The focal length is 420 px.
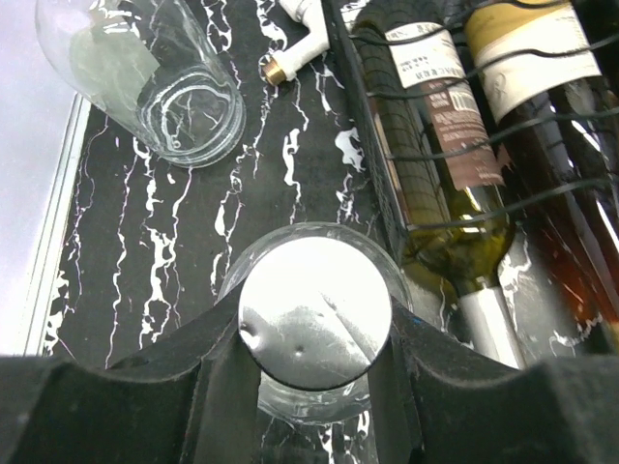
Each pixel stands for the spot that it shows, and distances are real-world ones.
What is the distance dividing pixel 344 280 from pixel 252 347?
0.03 m

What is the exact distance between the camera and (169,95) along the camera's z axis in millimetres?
283

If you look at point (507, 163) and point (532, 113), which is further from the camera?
point (507, 163)

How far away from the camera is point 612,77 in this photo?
0.966ft

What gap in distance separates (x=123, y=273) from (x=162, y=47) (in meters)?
0.20

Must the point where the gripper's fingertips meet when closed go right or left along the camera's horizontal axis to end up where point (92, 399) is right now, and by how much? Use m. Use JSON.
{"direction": "left", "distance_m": 0.023}

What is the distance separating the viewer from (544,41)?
272 mm

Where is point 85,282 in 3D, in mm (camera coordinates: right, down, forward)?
(-199, 45, 374)

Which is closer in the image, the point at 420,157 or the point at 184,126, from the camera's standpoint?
the point at 420,157

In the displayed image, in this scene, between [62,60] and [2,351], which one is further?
[2,351]

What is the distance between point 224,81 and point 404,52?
0.14 metres

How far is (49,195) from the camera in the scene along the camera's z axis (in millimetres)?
426

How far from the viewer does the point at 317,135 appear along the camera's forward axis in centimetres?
37.0

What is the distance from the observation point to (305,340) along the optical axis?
3.73 inches

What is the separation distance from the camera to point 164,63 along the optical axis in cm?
26.7

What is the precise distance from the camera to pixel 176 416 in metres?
0.06

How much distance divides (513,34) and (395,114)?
99 mm

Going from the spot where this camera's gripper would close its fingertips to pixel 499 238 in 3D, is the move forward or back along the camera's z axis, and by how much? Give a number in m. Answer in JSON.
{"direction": "forward", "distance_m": 0.119}

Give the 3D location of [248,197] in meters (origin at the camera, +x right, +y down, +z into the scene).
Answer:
(-0.053, -0.030, 0.367)

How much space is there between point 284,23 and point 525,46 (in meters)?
0.22

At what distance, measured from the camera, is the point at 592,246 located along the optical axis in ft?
0.88

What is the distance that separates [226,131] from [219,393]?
305mm

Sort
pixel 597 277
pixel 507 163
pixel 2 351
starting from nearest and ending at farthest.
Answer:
pixel 597 277
pixel 507 163
pixel 2 351

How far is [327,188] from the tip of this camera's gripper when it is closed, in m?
0.22

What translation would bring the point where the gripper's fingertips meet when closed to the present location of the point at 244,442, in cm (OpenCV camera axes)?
(-1.8, 3.2, -4.7)

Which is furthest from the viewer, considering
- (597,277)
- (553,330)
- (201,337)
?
(553,330)

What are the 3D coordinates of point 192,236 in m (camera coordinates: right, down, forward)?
(-0.101, 0.004, 0.368)
